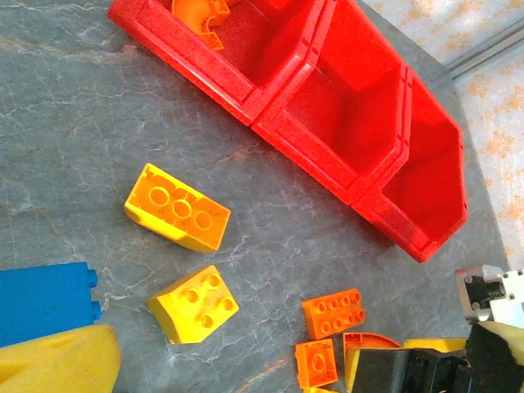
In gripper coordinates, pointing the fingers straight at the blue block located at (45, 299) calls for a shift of 110 millimetres to the left and 34 millimetres down.
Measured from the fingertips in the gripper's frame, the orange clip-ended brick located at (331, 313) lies 35 millimetres to the right, 138 millimetres down and 165 millimetres forward.
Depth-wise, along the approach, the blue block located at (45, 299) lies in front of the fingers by 54 millimetres.
